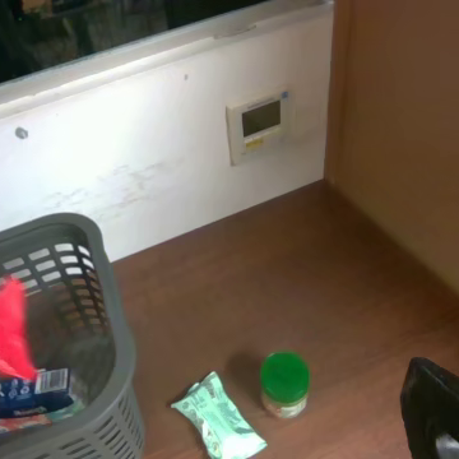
The pale green pouch at (199, 409) has a depth from the camera of five hundred eighty-nine millimetres.
The length of the green-lidded jar at (284, 371) is about ninety-two millimetres.
The green-lidded jar at (284, 371) is roughly sixty-one millimetres across.
Looking through the camera, the green-lidded jar at (284, 371) is about five hundred fifty-eight millimetres away.
The camera's distance to the basket at (46, 253) comes out to five hundred ninety-two millimetres.
